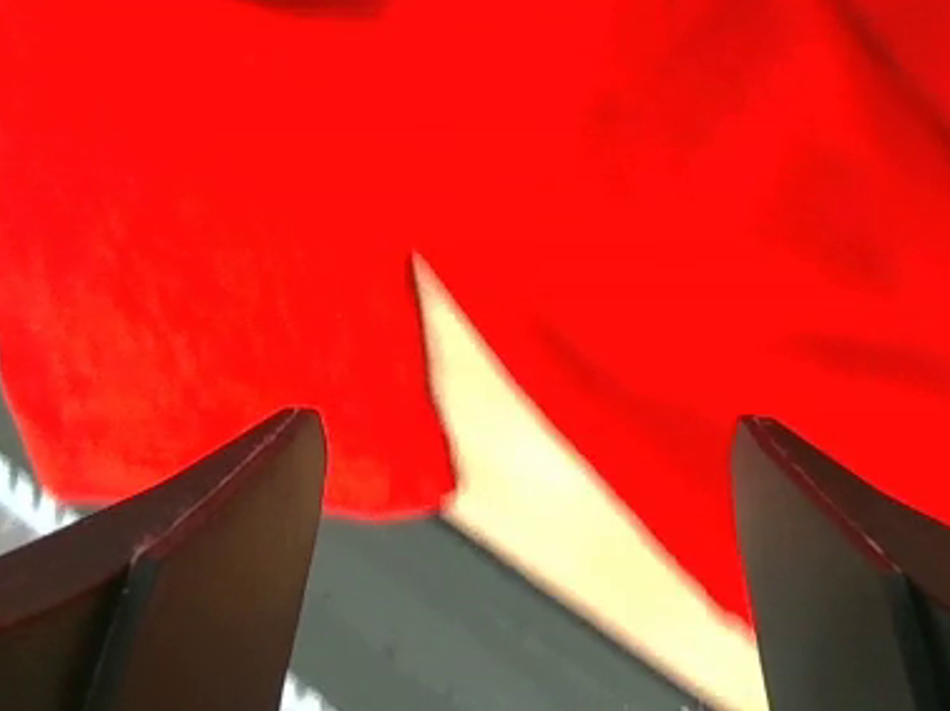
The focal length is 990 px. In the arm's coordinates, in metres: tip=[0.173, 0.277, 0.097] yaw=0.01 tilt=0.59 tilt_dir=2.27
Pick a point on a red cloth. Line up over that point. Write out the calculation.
Red cloth: at (850, 76)
Where the gripper would land: (668, 258)
Offset right in the image ≈ 0.034 m
Offset up in the image ≈ 0.044 m
Image right, in the arm's axes = (cos(yaw), sin(yaw)) = (cos(0.01), sin(0.01)) = (1.000, 0.010)
Image up, in the arm's axes = (-sin(yaw), cos(yaw)) = (-0.010, 1.000)
Move = offset right × image right + offset up × image up = 0.034 × (1.000, 0.010) + 0.044 × (-0.010, 1.000) = (0.034, 0.044) m
Goal = tip + move = (0.173, 0.277) + (0.034, 0.044) = (0.207, 0.321) m
Distance to move = √(0.034² + 0.044²) = 0.056 m
Already lined up (within 0.02 m)? 0.056 ≥ 0.02, so no
